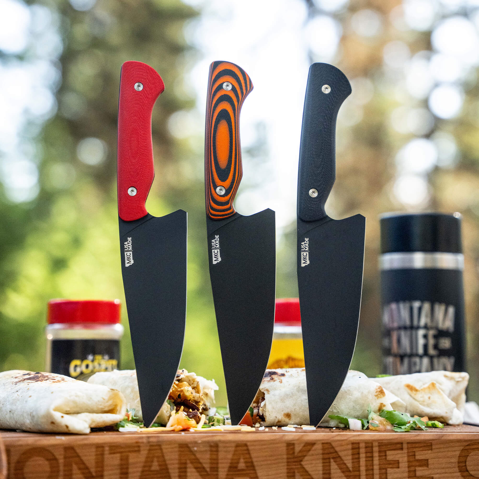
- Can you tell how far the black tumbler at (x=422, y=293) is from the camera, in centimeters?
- Maybe 75.7 centimeters.
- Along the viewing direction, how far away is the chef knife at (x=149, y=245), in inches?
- That's 23.9 inches.
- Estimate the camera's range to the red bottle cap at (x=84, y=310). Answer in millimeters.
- I'd estimate 732 millimeters.
